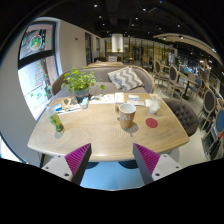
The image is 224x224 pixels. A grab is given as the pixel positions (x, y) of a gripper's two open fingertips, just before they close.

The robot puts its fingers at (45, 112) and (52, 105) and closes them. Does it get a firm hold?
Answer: Yes

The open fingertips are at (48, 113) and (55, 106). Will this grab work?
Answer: No

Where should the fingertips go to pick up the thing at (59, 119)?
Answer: [[44, 112], [54, 104]]

